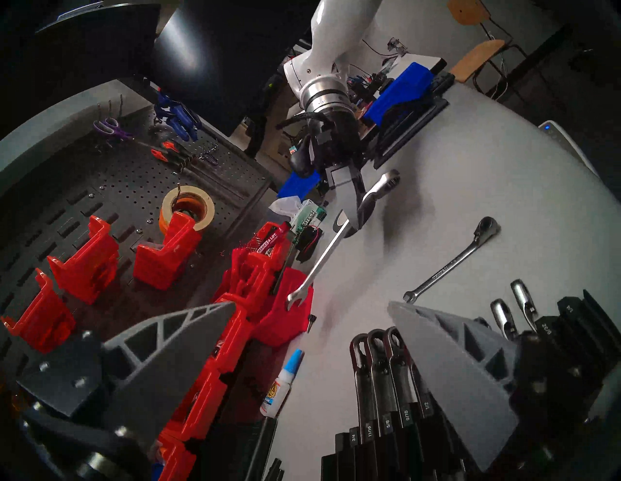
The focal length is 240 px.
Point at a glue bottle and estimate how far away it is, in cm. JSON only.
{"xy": [281, 386], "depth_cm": 33.3}
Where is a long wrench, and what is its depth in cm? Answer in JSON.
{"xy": [488, 228], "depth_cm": 20.6}
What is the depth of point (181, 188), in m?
0.527
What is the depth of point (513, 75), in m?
1.586
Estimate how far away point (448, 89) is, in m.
0.506
